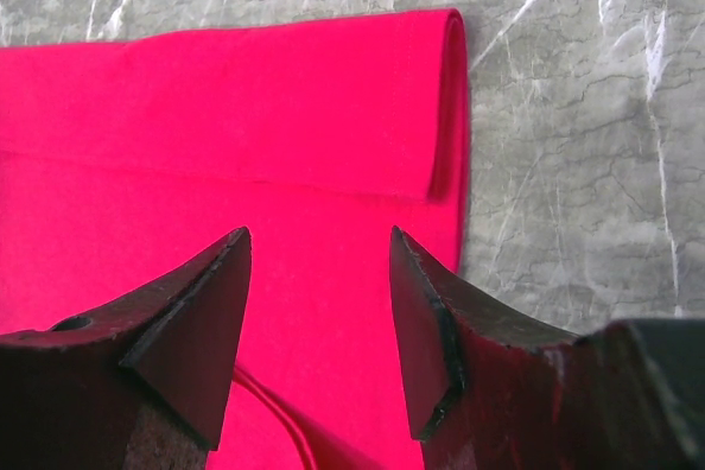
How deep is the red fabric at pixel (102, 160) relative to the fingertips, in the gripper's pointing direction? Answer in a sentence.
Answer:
Along where the gripper points, the separation between its tips and the red fabric is 0.131 m.
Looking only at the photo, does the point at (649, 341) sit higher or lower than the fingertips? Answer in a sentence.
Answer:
The point at (649, 341) is lower in the photo.
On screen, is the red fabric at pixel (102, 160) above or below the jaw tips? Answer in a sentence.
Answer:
The red fabric at pixel (102, 160) appears above the jaw tips in the photo.
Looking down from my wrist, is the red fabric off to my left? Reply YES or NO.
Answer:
YES
